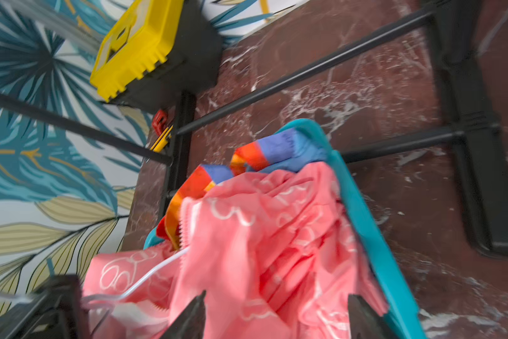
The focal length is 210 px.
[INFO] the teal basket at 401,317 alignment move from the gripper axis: right 3.5 inches / down 2.3 inches
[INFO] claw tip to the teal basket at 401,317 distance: 4.4 inches
